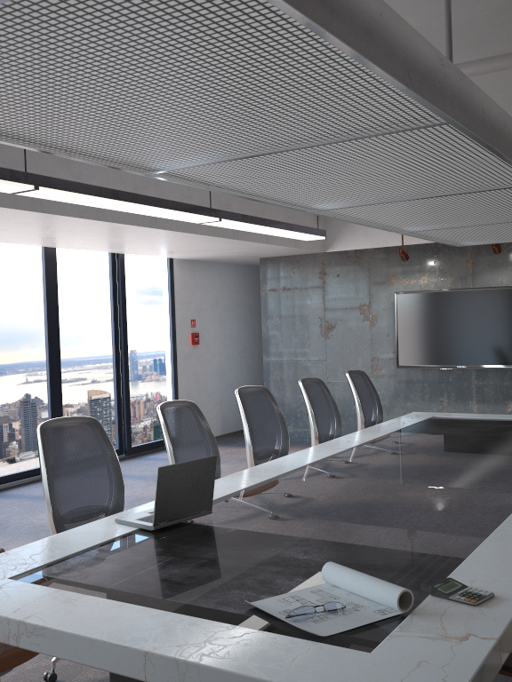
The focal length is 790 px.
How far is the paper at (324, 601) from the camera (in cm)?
241.1
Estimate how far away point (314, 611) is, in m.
2.31
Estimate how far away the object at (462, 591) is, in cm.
246.3
